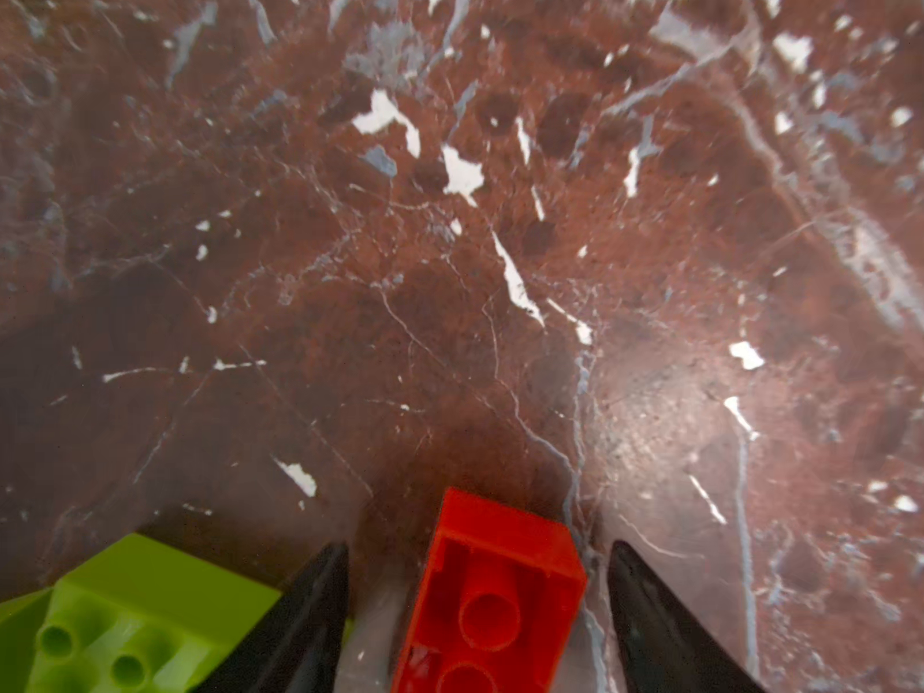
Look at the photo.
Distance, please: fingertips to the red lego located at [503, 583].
Approx. 0.012 m

